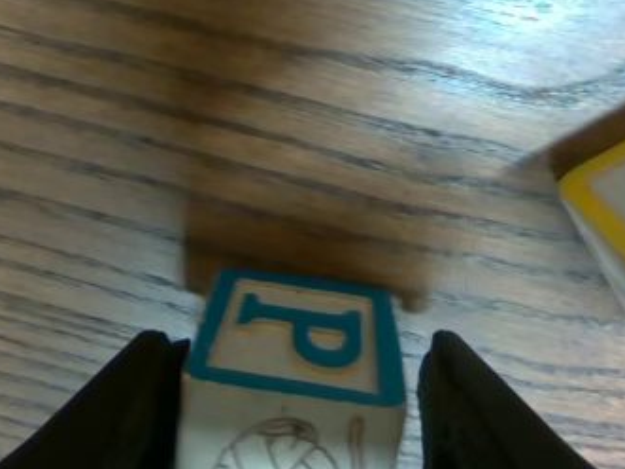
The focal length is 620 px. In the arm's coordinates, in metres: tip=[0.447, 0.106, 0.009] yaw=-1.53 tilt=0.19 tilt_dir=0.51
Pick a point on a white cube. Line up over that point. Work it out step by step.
White cube: pixel (291, 384)
Spot straight below the gripper: (278, 366)
Gap right in the picture ≈ 0.003 m
Gap up in the picture ≈ 0.008 m, after correcting for the viewing angle (in raw pixels, the point is below the landing spot)
Picture right, in the arm's axes = (cos(yaw), sin(yaw)) = (cos(-1.53), sin(-1.53)) = (0.041, -0.999)
Picture up, in the arm's axes = (-sin(yaw), cos(yaw)) = (0.999, 0.041)
Move = gap right × picture right + gap up × picture up = 0.003 × (0.041, -0.999) + 0.008 × (0.999, 0.041) = (0.008, -0.003) m
New position = tip + move = (0.447, 0.106) + (0.008, -0.003) = (0.455, 0.103) m
Length of the move = √(0.008² + (-0.003)²) = 0.009 m
Already lined up (within 0.02 m)? 0.009 < 0.02, so yes
